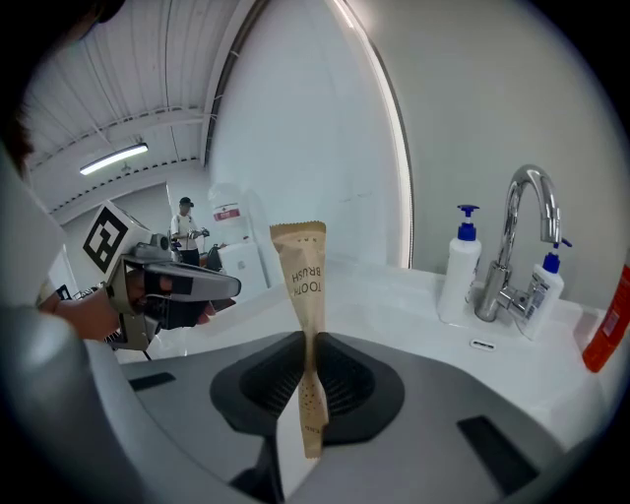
**From the brown paper toothbrush packet @ (300, 282), how far is the point at (334, 324) (meters)? Answer in JSON.**
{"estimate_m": 0.210}

**Please compute the straight-line distance between the point at (238, 256) and the point at (250, 275). (Unit: meters) Answer in JSON.**
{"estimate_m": 0.176}

**Please report the distance between the lens and the point at (238, 256). (Unit: meters) Answer in JSON.**
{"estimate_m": 1.056}

**Let me know how far beyond the brown paper toothbrush packet @ (300, 282) the point at (250, 275) sits along the viewing direction. (Unit: meters) Answer in JSON.**
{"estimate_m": 1.004}

**Find which of the point at (336, 367) and the point at (314, 257) lies farther from the camera. Answer in JSON.**
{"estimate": "point at (314, 257)"}

